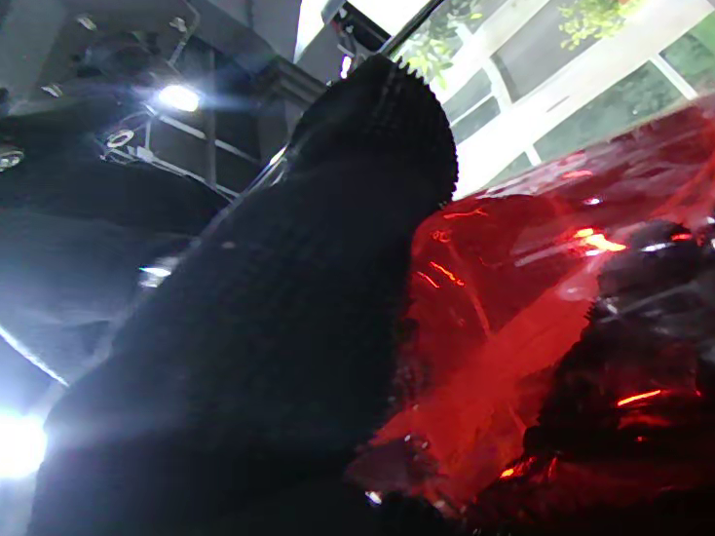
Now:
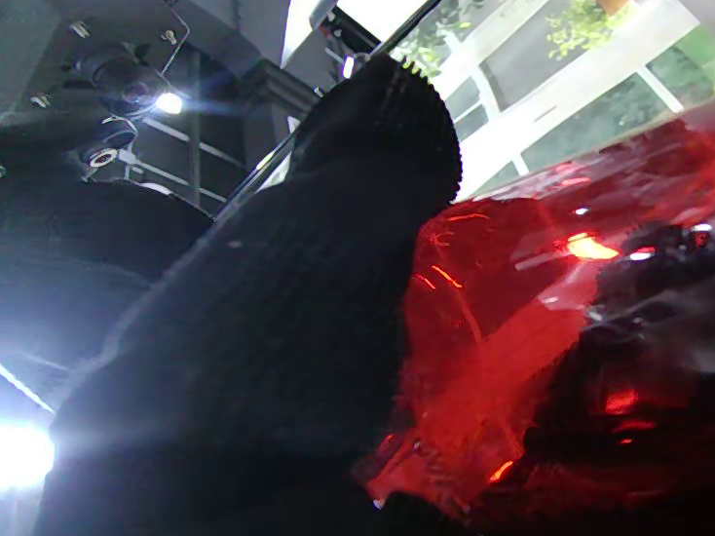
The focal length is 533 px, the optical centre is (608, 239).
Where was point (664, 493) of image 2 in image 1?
moved
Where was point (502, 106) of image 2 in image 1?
[514, 97]
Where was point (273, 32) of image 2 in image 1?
[285, 29]
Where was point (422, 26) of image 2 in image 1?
[433, 18]
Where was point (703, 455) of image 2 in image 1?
moved
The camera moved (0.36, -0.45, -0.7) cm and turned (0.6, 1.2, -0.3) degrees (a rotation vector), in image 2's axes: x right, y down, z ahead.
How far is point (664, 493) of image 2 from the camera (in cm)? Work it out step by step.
Match in image 1: it moved, so can't triangulate
Estimated depth ≈ 7.2 cm
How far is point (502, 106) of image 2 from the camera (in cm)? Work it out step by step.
Match in image 1: (514, 97)
Lens distortion: small
Corrected for the turn = (514, 97) rotated by (-0.6, -1.2, 0.3) degrees = (503, 102)
Parallax in y = 102 - 106 = -4 px, too small to triangulate
Estimated depth ≈ 82.9 cm
